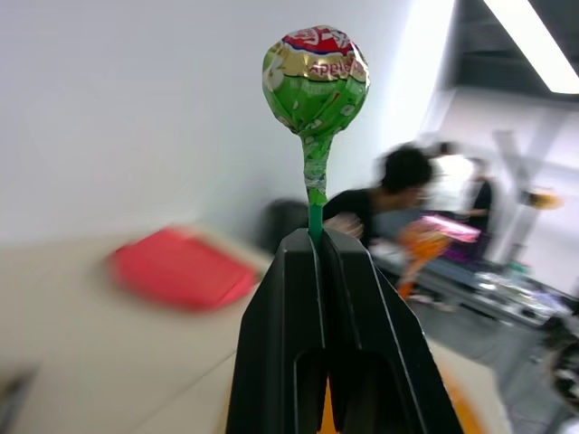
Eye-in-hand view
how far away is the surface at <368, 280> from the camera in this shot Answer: 6.9 cm
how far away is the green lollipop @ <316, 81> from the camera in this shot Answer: 9.4 cm
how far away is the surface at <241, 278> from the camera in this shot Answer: 64.1 cm
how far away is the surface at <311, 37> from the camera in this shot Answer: 10.1 cm
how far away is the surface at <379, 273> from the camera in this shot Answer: 7.2 cm
